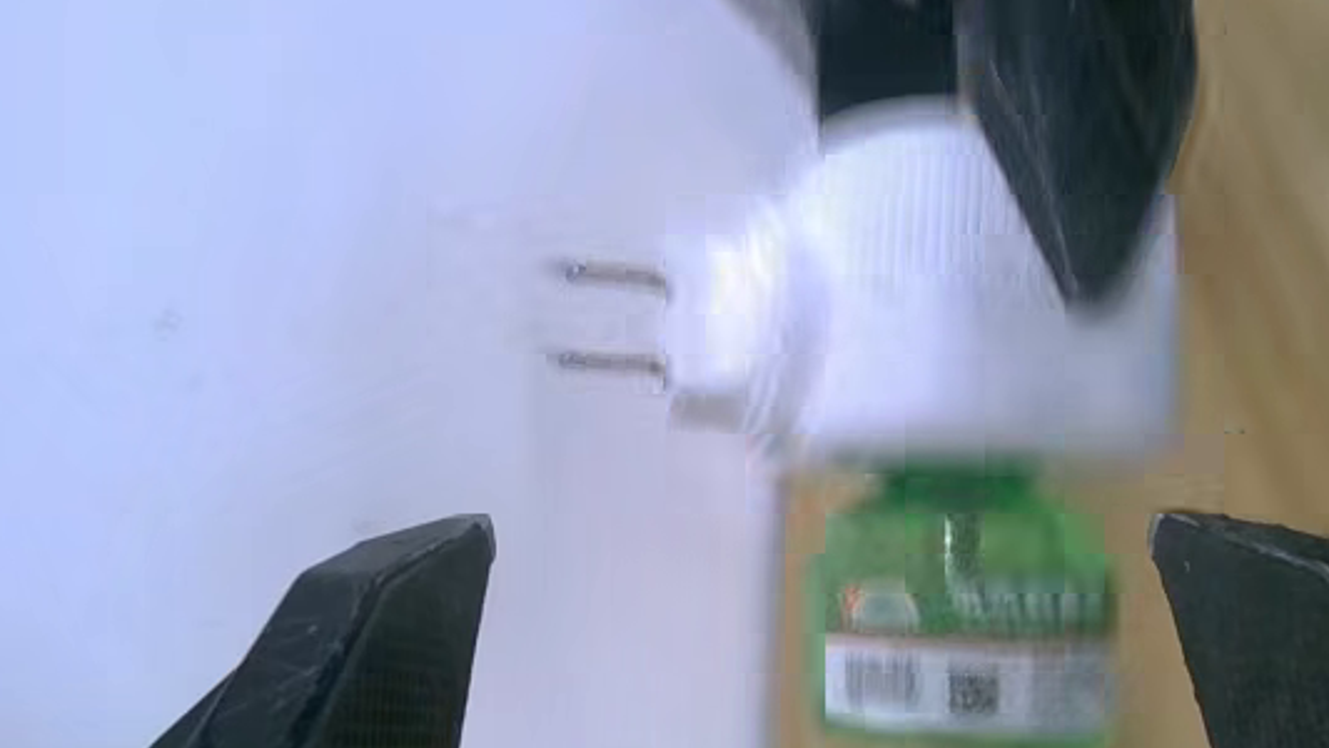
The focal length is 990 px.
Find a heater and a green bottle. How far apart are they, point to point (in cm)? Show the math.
Heater: pixel (996, 290), depth ≈ 10.5 cm
Green bottle: pixel (966, 637), depth ≈ 10.8 cm
Offset in the image plane ≈ 3.8 cm
Depth offset = 10.8 − 10.5 = 0.3 cm
Distance = √(offset in the image plane² + depth offset²) = √(3.8² + 0.3²) = 3.8 cm
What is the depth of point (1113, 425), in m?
0.112
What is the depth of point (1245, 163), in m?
0.384
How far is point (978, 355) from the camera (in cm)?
10.6
